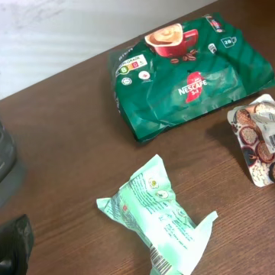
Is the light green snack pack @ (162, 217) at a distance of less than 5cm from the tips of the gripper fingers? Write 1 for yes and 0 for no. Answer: 0
